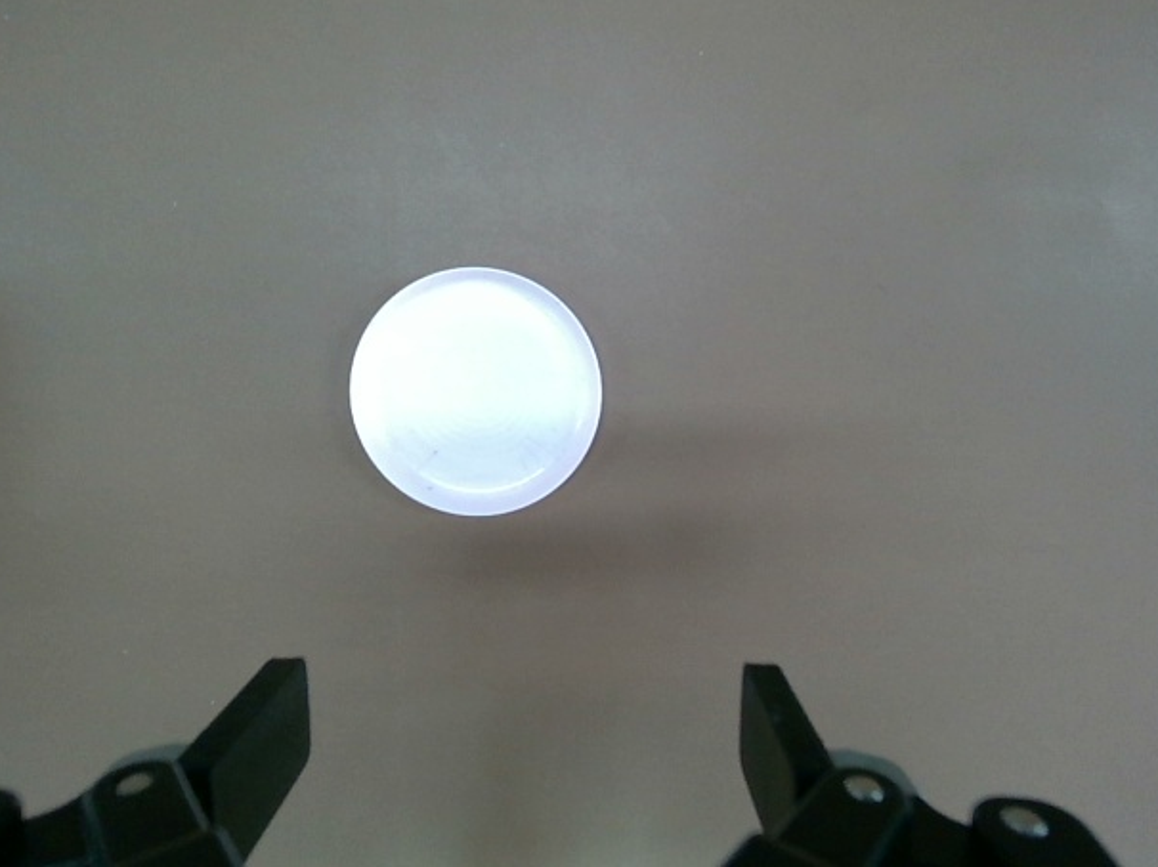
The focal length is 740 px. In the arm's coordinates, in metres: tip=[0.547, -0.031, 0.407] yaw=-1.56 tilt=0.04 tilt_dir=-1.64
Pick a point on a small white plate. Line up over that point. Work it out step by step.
Small white plate: pixel (474, 375)
Where the gripper would land: (538, 427)
Error right in the picture ~ -0.047 m
Error up in the picture ~ 0.041 m
Picture right, in the arm's axes = (cos(yaw), sin(yaw)) = (cos(-1.56), sin(-1.56)) = (0.011, -1.000)
Picture up, in the arm's axes = (-sin(yaw), cos(yaw)) = (1.000, 0.011)
Move = error right * picture right + error up * picture up = -0.047 * (0.011, -1.000) + 0.041 * (1.000, 0.011) = (0.040, 0.047) m
Target = tip + move = (0.547, -0.031) + (0.040, 0.047) = (0.587, 0.016) m
Distance to move = sqrt(0.040**2 + 0.047**2) = 0.062 m
Lined up already (within 0.02 m)? 0.062 >= 0.02, so no
